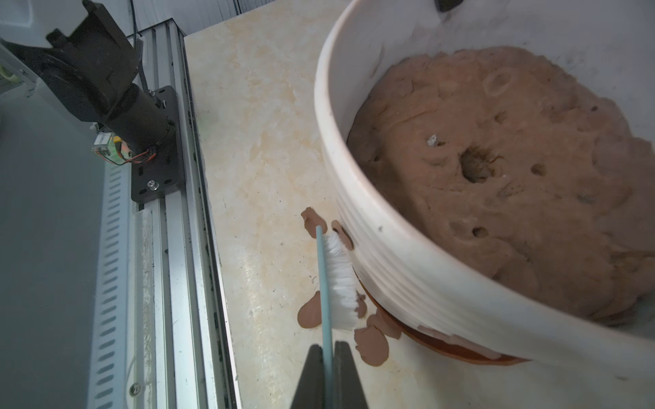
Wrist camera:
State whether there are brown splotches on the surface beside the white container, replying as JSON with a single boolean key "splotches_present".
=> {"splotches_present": true}
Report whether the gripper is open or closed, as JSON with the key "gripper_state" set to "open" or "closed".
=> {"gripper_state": "closed"}
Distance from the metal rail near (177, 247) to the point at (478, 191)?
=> Approximately 30.5 cm
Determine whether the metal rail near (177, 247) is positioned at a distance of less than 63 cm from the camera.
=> Yes
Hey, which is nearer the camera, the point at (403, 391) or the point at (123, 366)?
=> The point at (403, 391)
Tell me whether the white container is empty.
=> No, it isn't empty.
